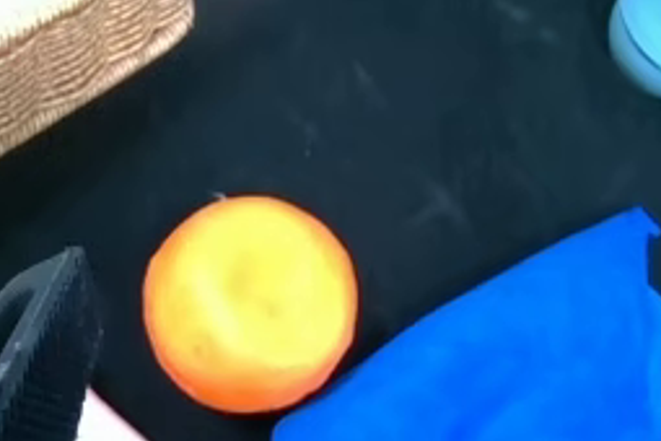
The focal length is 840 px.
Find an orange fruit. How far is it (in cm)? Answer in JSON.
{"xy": [252, 284], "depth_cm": 27.2}
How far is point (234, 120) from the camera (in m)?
0.353
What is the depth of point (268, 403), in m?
0.284
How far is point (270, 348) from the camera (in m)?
0.270
